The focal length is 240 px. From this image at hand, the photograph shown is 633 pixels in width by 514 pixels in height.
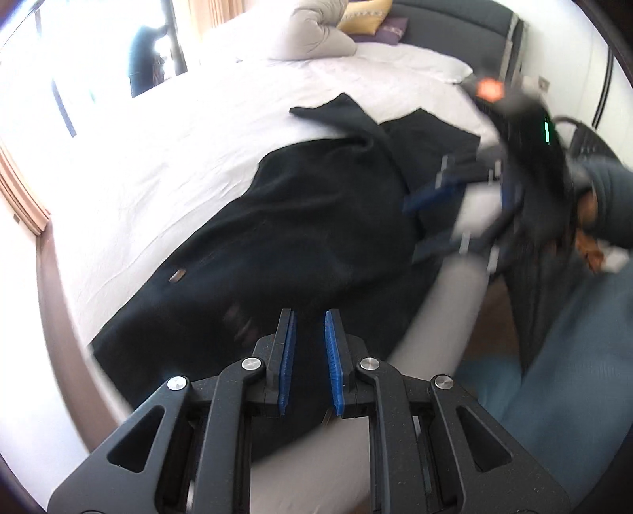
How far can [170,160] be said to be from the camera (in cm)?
42.9

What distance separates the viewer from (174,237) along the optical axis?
294 millimetres

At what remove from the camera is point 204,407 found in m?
0.06

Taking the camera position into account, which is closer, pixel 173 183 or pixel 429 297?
pixel 429 297

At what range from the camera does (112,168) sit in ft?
1.44

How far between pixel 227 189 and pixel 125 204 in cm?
20.8

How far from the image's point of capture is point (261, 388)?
0.07 m

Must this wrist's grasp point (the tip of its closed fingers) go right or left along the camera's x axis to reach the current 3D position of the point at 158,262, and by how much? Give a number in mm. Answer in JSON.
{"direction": "left", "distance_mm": 193}

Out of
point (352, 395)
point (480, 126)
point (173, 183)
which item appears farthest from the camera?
point (480, 126)

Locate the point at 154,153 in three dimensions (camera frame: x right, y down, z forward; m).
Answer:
(-0.367, -0.239, 0.453)

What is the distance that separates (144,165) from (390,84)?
83.3 centimetres

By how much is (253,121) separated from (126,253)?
1.322ft

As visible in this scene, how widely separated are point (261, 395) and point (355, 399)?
0.093 ft

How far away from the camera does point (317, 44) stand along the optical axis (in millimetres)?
850

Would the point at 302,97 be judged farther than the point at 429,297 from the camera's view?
Yes

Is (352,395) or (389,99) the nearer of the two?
(352,395)

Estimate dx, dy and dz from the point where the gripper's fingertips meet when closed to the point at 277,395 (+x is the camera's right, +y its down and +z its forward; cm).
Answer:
(-1.0, 0.7, -6.6)

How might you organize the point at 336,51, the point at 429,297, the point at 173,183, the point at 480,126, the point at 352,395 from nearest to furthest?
1. the point at 352,395
2. the point at 429,297
3. the point at 173,183
4. the point at 480,126
5. the point at 336,51

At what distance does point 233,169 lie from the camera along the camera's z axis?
1.289ft

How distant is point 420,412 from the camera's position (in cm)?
6.0

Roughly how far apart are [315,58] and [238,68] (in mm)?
389

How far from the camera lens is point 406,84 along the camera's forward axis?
28.56 inches

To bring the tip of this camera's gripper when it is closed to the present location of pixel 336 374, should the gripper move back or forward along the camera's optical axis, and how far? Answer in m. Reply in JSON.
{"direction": "back", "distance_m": 0.058}

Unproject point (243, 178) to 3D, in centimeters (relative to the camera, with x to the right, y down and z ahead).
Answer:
(-11.1, -12.5, 37.6)

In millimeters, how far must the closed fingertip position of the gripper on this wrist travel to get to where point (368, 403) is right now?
71

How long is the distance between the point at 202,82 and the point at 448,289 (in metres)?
1.21

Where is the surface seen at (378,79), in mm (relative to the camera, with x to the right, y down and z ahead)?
(259, -680, 742)
